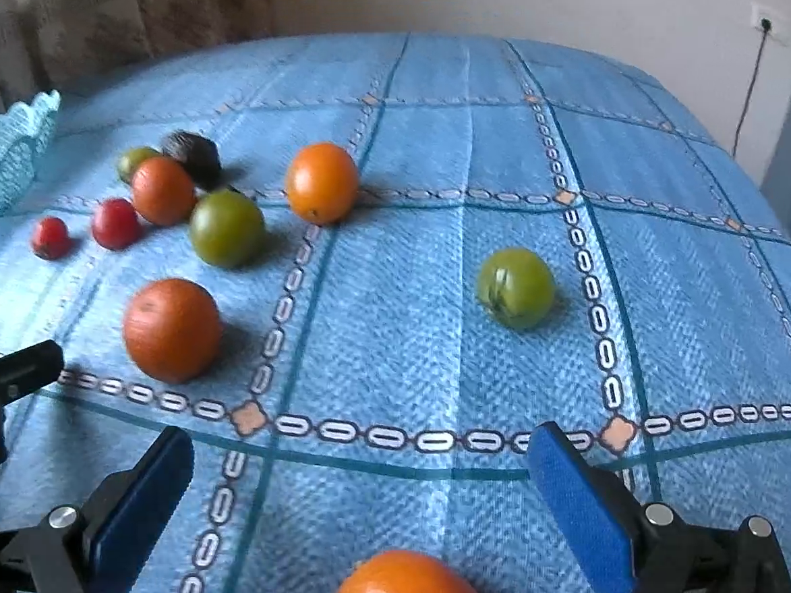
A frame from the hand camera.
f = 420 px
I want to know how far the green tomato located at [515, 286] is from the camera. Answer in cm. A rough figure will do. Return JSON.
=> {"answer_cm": 14}
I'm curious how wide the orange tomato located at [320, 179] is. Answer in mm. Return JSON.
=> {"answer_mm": 34}
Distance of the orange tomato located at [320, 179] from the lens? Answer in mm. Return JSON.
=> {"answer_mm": 182}
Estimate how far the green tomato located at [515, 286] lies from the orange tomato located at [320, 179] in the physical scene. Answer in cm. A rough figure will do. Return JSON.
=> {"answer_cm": 10}
